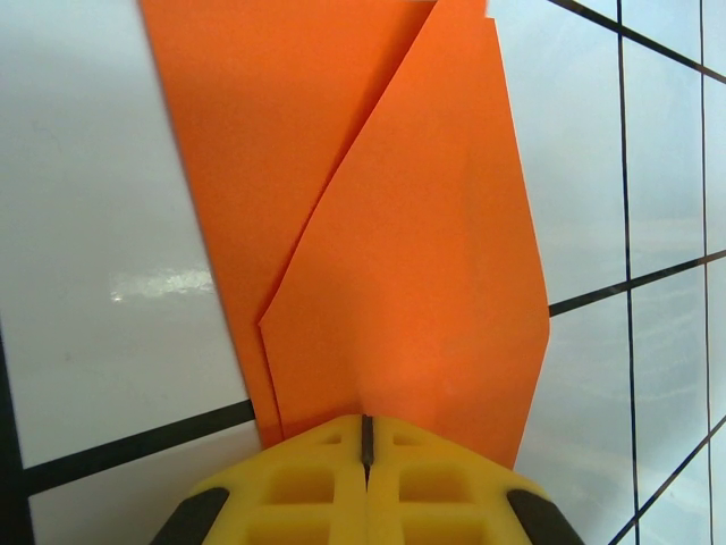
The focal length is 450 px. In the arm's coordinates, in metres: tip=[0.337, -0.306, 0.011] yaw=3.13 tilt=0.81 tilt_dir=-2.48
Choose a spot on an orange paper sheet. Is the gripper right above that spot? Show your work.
Orange paper sheet: pixel (406, 312)
Spot straight below the gripper: (356, 433)
Offset right in the picture ≈ 0.014 m
Offset up in the picture ≈ 0.025 m
Picture right, in the arm's axes = (cos(yaw), sin(yaw)) = (cos(3.13), sin(3.13)) = (-1.000, 0.012)
Picture up, in the arm's axes = (-sin(yaw), cos(yaw)) = (-0.012, -1.000)
Move = offset right * picture right + offset up * picture up = 0.014 * (-1.000, 0.012) + 0.025 * (-0.012, -1.000) = (-0.014, -0.025) m
Goal = tip + move = (0.337, -0.306) + (-0.014, -0.025) = (0.323, -0.331) m
Length of the move = sqrt((-0.014)^2 + (-0.025)^2) = 0.029 m
Lined up (within 0.02 m)? 0.029 >= 0.02, so no
